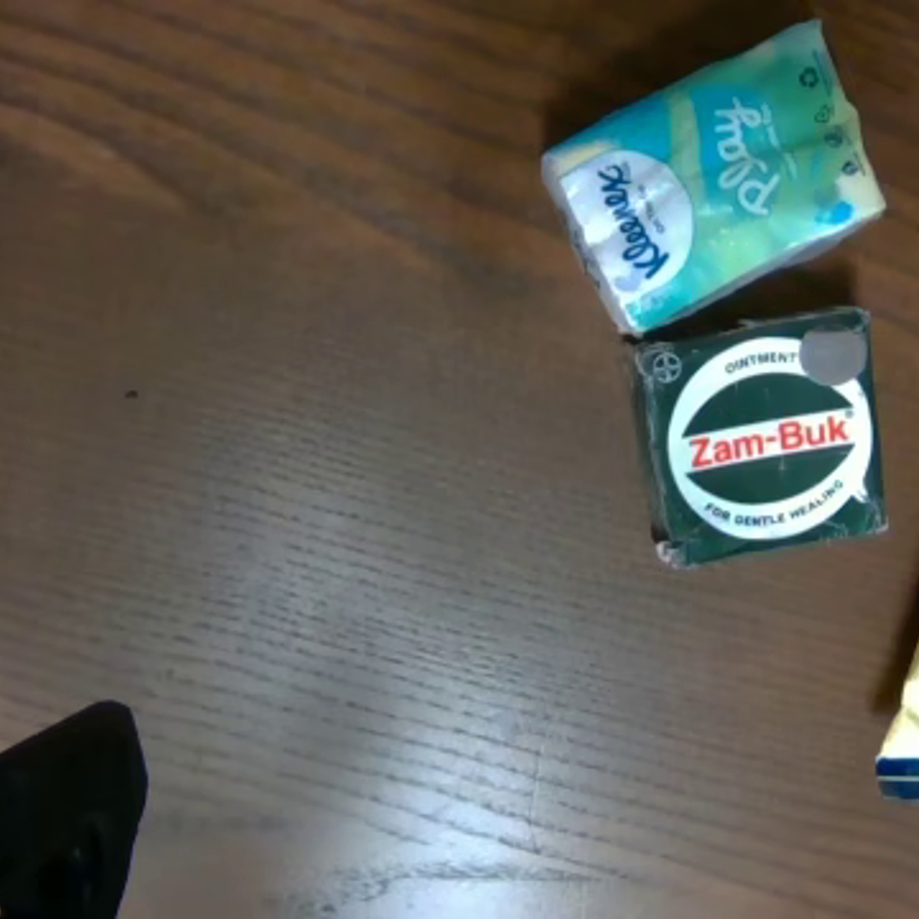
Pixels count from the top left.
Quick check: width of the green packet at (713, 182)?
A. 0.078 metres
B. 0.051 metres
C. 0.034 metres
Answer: B
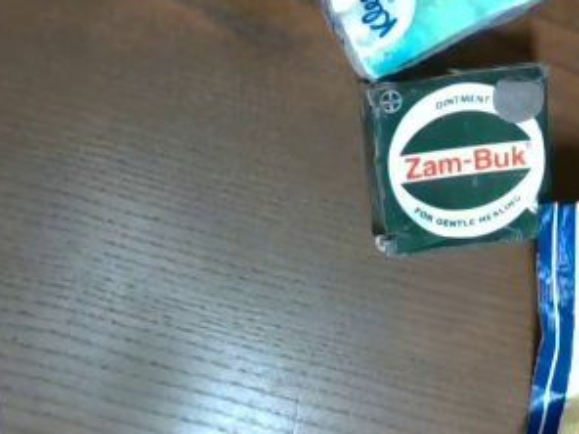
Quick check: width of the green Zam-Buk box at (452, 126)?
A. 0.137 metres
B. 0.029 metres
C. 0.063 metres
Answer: C
